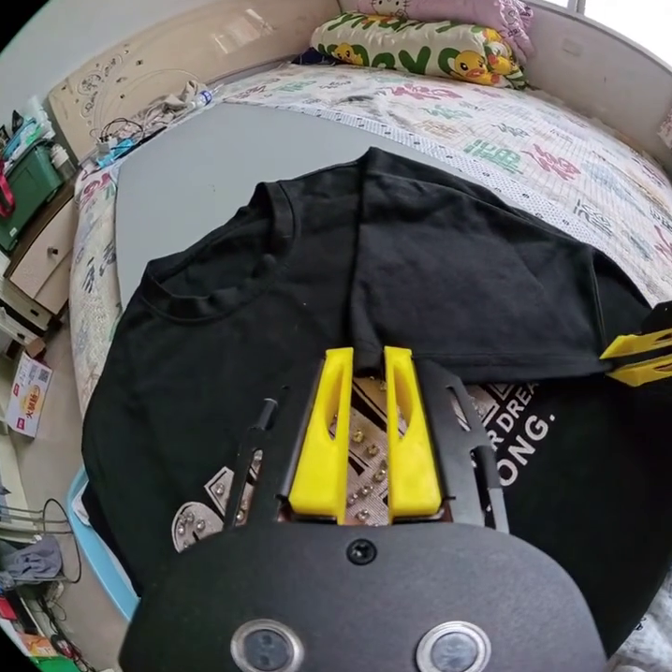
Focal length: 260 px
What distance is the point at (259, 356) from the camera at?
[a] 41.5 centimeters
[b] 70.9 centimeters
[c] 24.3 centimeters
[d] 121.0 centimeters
[c] 24.3 centimeters
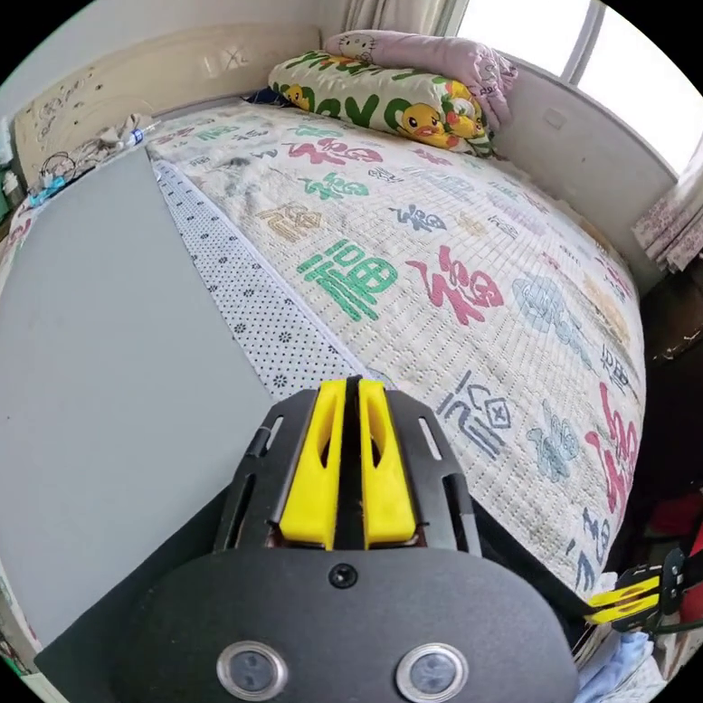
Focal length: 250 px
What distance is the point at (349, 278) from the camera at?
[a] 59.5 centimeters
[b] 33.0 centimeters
[b] 33.0 centimeters
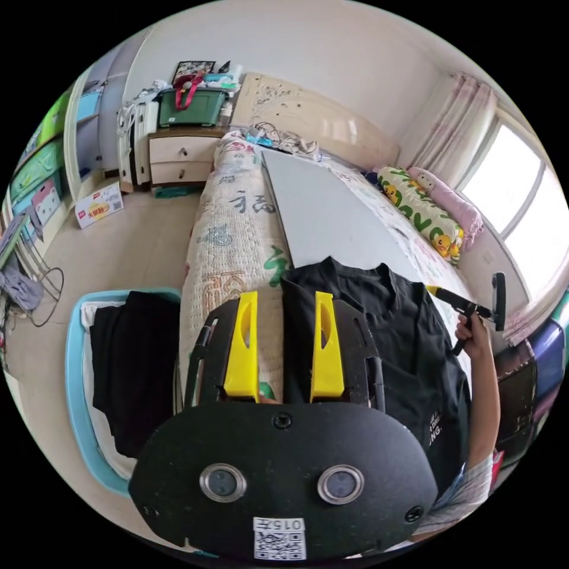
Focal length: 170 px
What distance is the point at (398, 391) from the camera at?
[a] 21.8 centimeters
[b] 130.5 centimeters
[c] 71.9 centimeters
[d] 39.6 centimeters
[a] 21.8 centimeters
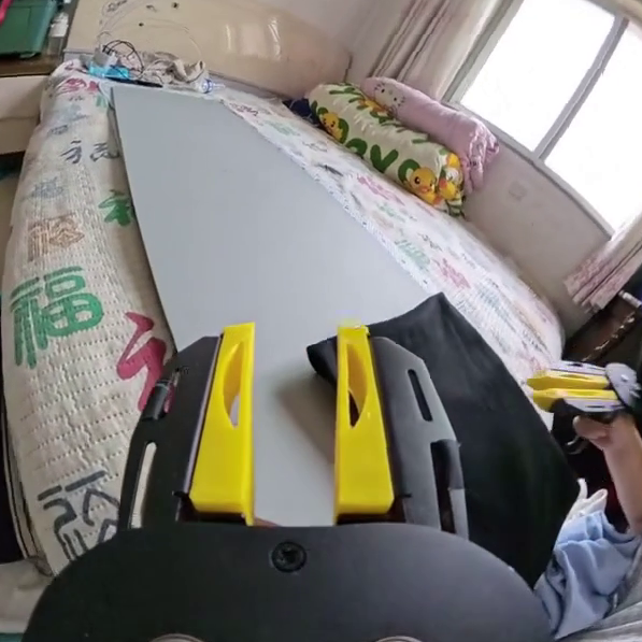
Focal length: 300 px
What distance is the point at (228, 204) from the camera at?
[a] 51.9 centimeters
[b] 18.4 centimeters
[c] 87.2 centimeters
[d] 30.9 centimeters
[a] 51.9 centimeters
